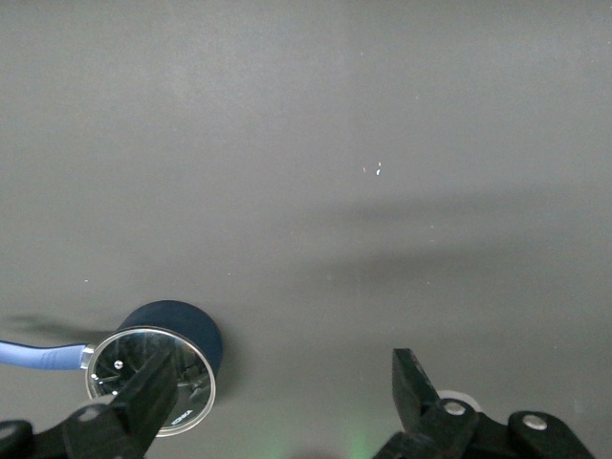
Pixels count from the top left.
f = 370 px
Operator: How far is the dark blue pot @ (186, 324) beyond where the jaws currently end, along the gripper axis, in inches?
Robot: 13.5 inches along the approach axis.
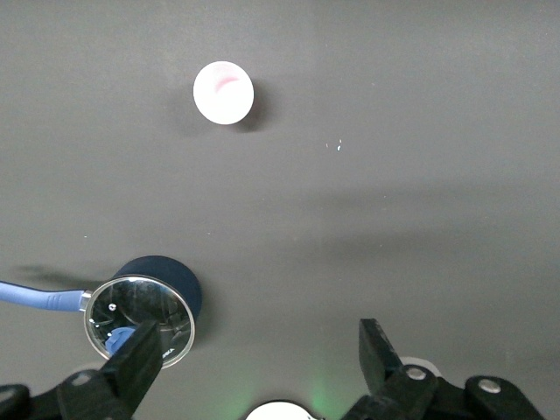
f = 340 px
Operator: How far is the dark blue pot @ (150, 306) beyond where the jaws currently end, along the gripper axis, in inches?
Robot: 14.1 inches along the approach axis.
